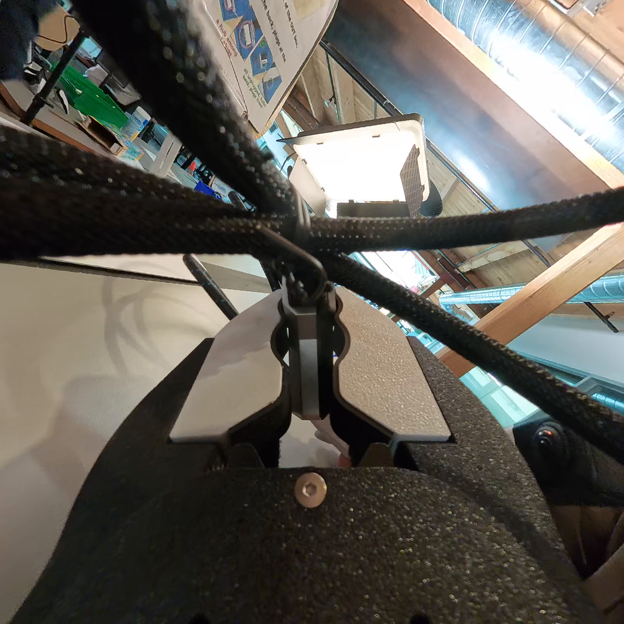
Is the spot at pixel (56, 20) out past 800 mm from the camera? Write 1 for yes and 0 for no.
1

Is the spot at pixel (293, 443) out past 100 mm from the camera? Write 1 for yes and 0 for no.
1

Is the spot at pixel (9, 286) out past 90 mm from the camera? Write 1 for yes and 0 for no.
1

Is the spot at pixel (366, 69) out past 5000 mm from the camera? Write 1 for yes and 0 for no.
0

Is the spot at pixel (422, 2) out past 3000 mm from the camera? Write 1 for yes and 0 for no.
0

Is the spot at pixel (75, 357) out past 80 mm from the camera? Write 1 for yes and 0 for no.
1

